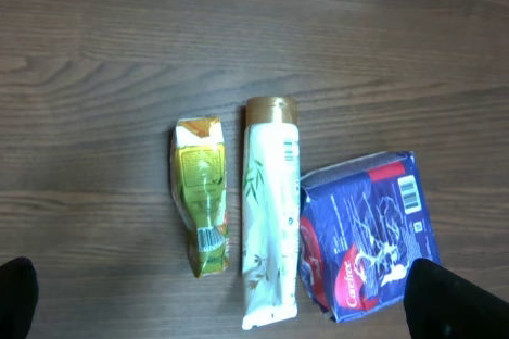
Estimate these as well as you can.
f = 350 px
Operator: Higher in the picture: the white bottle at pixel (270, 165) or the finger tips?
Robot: the white bottle at pixel (270, 165)
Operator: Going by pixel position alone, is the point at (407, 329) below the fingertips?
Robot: yes
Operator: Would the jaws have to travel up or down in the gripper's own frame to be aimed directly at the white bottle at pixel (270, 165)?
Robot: down
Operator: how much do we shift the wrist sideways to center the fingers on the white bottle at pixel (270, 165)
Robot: right by 4.9 centimeters
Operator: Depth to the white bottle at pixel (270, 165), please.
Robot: 30.7 centimeters
